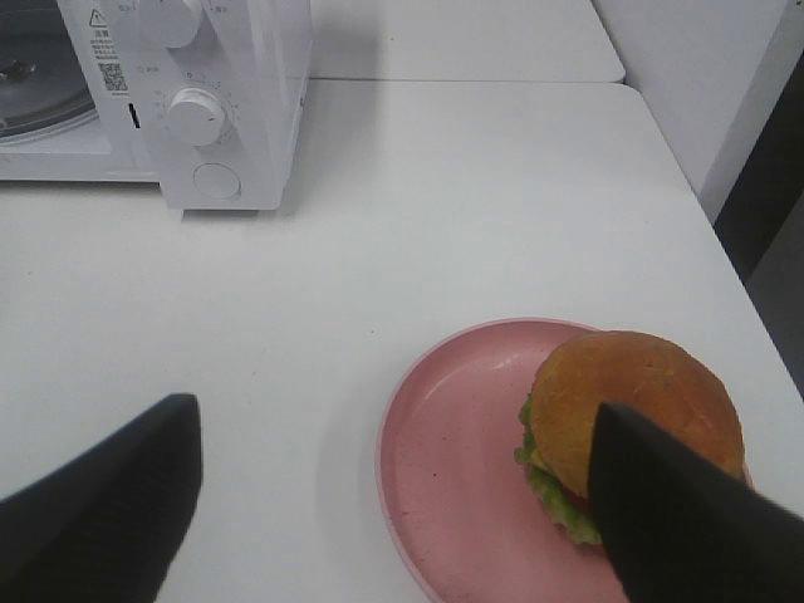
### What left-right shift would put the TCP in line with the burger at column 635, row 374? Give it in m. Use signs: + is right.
+0.113

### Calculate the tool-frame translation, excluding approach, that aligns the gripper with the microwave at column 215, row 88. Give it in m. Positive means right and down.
[-0.122, -0.039]

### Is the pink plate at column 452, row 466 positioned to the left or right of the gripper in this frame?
right

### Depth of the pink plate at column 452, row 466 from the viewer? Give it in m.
0.367

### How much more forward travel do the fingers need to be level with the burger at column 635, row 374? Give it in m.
0.160

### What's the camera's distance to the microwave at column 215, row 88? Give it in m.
0.438

